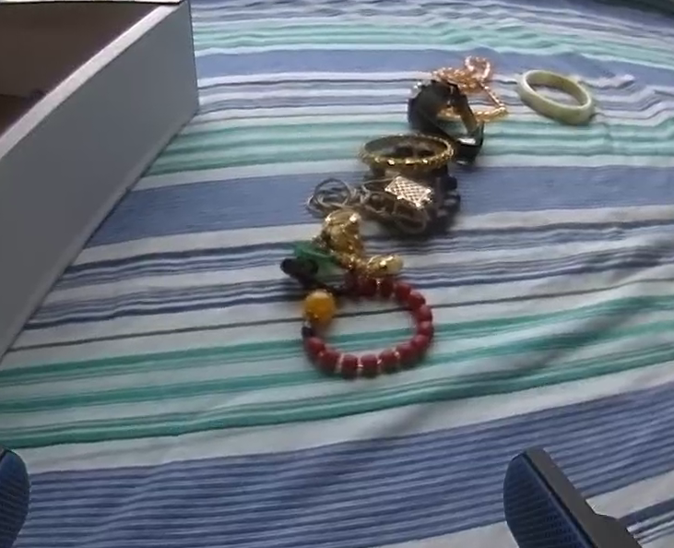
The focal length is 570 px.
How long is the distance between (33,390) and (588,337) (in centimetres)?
31.3

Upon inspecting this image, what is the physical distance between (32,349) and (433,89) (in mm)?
347

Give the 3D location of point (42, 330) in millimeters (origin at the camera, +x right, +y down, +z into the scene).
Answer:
(-164, 31, 288)

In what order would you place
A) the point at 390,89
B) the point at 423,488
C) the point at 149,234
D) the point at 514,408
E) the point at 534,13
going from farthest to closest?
the point at 534,13 > the point at 390,89 > the point at 149,234 > the point at 514,408 > the point at 423,488

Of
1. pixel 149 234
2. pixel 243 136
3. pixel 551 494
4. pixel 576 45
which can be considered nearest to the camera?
pixel 551 494

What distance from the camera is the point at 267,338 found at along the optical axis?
29.9 centimetres

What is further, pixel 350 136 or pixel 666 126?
pixel 666 126

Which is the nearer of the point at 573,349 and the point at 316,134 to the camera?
the point at 573,349

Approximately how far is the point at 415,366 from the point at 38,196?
8.72 inches

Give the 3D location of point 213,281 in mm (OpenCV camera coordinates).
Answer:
(-71, 4, 323)

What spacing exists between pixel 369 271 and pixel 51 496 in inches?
8.12

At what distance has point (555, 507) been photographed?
0.299 feet

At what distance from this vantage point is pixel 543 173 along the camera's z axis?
422mm

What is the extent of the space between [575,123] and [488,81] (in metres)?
0.094

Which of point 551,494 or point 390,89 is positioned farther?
point 390,89

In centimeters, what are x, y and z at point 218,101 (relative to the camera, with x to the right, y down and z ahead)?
(-9.7, -14.6, 45.8)

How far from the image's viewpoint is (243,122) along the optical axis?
1.435ft

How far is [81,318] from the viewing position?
297 millimetres

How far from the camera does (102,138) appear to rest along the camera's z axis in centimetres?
32.4

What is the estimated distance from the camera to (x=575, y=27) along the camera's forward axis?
65.7 cm

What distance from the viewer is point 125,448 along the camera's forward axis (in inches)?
9.77

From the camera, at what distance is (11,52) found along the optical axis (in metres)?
0.425

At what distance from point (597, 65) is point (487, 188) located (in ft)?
1.026
